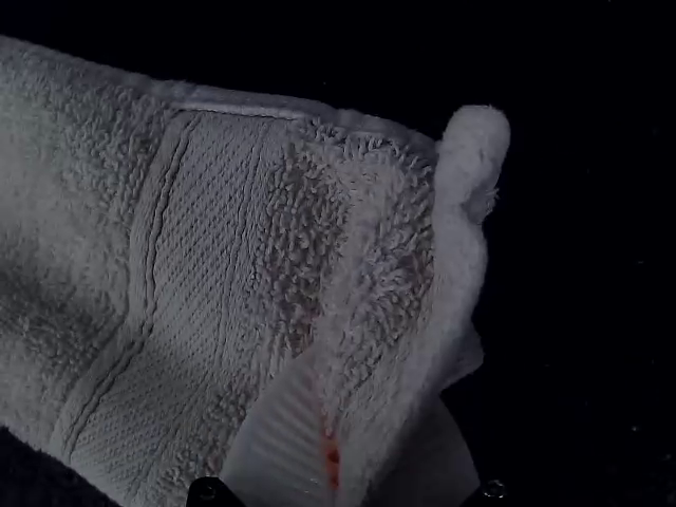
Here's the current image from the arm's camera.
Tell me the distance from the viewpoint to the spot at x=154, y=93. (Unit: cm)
approximately 12.6 centimetres

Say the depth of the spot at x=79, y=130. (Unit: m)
approximately 0.122 metres

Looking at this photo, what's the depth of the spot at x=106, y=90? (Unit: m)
approximately 0.123 metres

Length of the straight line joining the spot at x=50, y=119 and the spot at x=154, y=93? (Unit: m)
approximately 0.028 metres

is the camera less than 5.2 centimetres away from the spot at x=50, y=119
no

